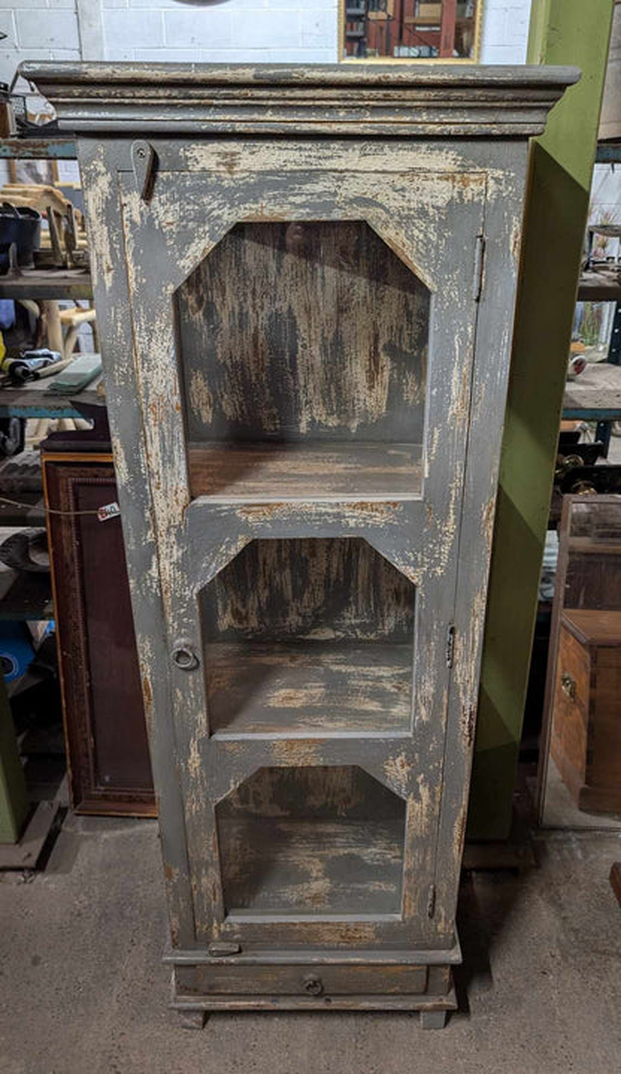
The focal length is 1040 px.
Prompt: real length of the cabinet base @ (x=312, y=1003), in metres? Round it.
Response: 0.6 m

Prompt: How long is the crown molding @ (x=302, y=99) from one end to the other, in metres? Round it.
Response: 0.7 m

